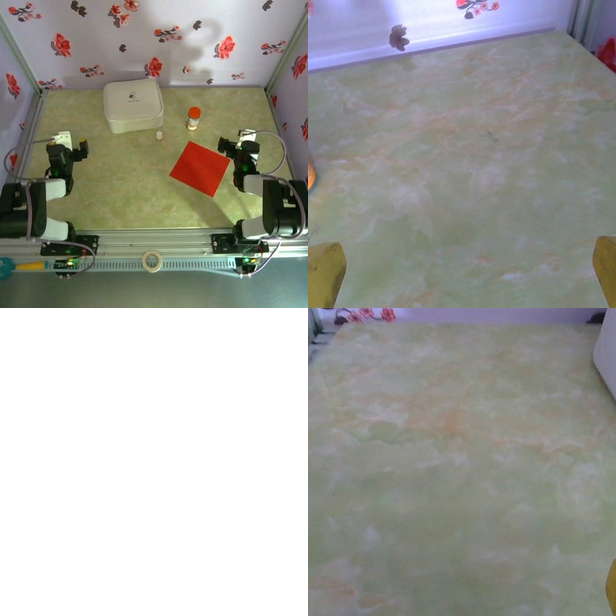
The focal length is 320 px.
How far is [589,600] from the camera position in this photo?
182 mm

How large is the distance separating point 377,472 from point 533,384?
17.6cm

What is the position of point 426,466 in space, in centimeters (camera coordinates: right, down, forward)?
(-2.8, 0.3, 24.9)

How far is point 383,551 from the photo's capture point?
0.659 feet

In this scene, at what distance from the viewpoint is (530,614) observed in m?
0.177

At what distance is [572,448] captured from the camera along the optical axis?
0.260 meters

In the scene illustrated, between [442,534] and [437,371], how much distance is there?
194 millimetres

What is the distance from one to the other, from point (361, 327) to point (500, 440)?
0.902ft

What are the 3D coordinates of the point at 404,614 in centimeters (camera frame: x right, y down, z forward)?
(-3.2, 8.3, 17.6)

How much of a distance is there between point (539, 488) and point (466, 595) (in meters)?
0.092

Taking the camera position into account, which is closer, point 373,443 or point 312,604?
point 312,604

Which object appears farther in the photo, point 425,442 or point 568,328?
point 568,328

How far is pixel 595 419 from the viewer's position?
11.11 inches

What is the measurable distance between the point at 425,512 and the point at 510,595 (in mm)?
76

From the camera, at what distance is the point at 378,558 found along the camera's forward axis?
0.650 feet

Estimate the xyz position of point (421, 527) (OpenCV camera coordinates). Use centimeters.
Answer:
(-2.7, 4.3, 21.3)

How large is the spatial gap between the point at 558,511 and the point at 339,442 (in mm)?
182

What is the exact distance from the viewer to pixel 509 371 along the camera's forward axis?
0.336 metres

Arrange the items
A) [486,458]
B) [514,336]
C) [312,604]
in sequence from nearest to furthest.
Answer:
[312,604] → [486,458] → [514,336]

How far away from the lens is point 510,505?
0.224m

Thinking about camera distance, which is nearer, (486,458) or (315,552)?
(315,552)

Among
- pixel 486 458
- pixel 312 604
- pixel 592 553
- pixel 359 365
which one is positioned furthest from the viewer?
pixel 359 365

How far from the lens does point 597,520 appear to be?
0.215 m
